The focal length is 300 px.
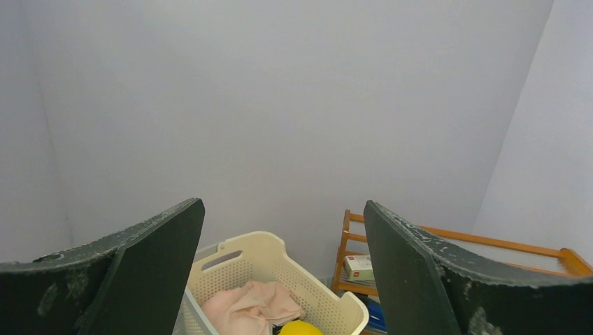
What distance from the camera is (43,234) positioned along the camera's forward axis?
0.597 metres

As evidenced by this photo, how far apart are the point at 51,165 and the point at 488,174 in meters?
1.182

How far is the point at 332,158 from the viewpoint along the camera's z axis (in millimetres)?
814

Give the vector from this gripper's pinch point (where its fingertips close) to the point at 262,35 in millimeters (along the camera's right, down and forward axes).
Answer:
(-66, -312, 509)

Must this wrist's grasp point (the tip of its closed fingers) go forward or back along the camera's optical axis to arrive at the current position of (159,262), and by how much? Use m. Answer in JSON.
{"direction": "back", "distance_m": 0.048}

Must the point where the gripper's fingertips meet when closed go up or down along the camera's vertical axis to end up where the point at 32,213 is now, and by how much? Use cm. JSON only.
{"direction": "down", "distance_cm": 6.5}

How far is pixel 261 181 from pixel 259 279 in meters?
0.269

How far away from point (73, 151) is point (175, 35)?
1.105ft

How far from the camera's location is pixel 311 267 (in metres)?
0.925

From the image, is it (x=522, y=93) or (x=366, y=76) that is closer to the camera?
(x=366, y=76)

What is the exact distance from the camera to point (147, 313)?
0.310 feet

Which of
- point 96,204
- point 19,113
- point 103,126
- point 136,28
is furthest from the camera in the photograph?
point 96,204

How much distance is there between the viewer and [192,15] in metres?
0.612

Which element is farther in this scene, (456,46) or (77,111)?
(456,46)

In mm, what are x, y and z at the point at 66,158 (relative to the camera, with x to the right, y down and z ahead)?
(-500, -23, 652)

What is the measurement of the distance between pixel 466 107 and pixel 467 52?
149mm

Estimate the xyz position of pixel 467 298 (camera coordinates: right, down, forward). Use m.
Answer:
(0.035, 0.026, 0.061)

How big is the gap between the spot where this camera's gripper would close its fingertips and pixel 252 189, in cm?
65.0

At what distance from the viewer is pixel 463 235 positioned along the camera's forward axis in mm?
685

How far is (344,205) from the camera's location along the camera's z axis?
87.6 cm

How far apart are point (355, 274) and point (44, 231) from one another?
66.2cm

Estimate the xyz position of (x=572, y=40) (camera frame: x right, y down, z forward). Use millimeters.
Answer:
(696, -326, 752)

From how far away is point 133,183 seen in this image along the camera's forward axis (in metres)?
0.709

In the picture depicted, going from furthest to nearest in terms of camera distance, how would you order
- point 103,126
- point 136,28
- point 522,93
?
point 522,93
point 103,126
point 136,28

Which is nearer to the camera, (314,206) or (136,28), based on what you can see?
(136,28)

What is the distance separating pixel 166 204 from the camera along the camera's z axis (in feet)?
2.455

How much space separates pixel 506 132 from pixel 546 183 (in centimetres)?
18.8
